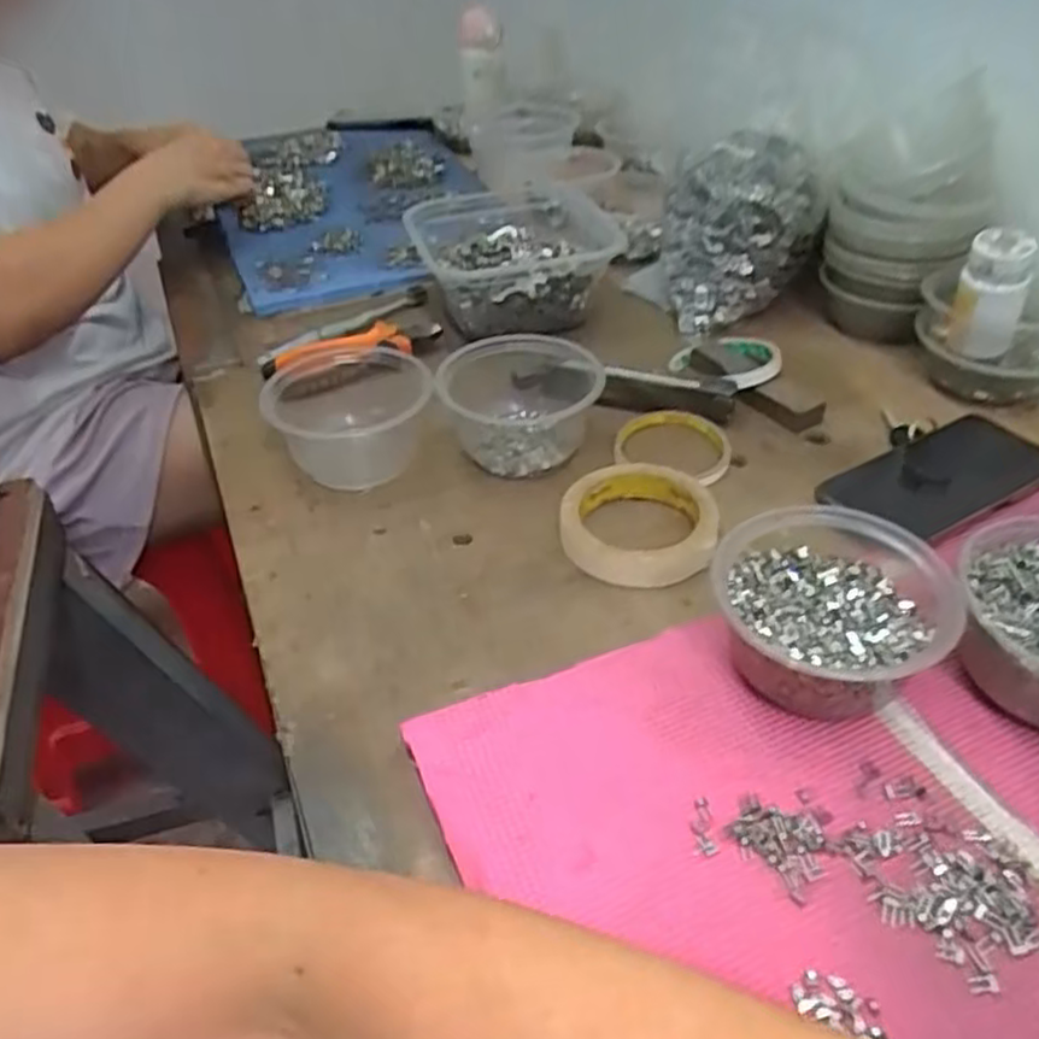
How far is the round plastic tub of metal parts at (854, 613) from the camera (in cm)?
44.5
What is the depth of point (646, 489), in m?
0.544
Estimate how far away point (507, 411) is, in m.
0.596
